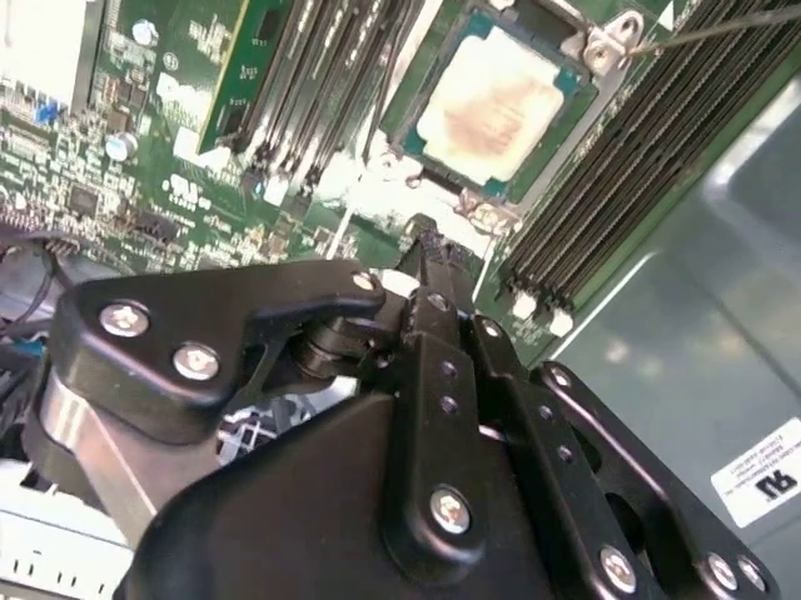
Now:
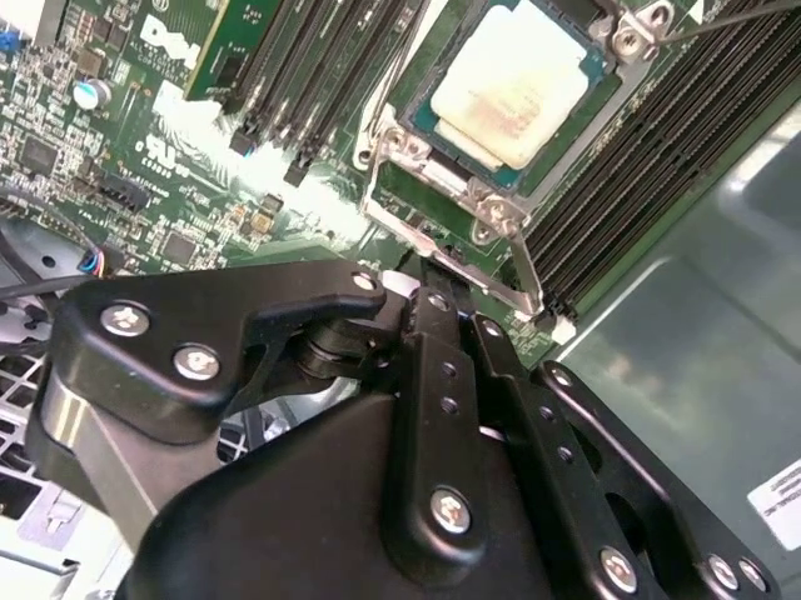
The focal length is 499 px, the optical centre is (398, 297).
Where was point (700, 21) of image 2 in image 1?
[670, 28]
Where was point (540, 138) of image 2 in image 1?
[523, 150]
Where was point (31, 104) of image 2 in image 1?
[73, 158]
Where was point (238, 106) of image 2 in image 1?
[246, 146]
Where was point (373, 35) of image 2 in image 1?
[360, 72]
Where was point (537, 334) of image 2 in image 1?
[537, 327]
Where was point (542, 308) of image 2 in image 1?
[539, 304]
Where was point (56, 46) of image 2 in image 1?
[88, 108]
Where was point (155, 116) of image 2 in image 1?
[176, 159]
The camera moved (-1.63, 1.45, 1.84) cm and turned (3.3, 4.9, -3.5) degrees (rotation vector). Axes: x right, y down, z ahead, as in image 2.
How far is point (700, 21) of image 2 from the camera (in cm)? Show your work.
Same point in image 1: (670, 28)
Lens distortion: small
Corrected for the turn = (670, 28) rotated by (-3.3, -4.9, 3.5) degrees = (624, 89)
Disparity in x = 624 - 700 = -76 px
Pixels from centre = 624 - 398 = 226 px
Depth = (focal length * move right - pixels from centre * move ahead) / disparity = (499 * (-1.63) - 226 * 1.84) / (-76) = (-813.37 - 415.84) / (-76) = -1229.21 / (-76) = 16.2 cm
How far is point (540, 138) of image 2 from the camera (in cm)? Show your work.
Same point in image 1: (523, 150)
Lens distortion: small
Corrected for the turn = (523, 150) rotated by (-3.3, -4.9, 3.5) degrees = (485, 189)
Disparity in x = 485 - 540 = -55 px
Pixels from centre = 485 - 398 = 87 px
Depth = (focal length * move right - pixels from centre * move ahead) / disparity = (499 * (-1.63) - 87 * 1.84) / (-55) = (-813.37 - 160.08) / (-55) = -973.45 / (-55) = 17.7 cm
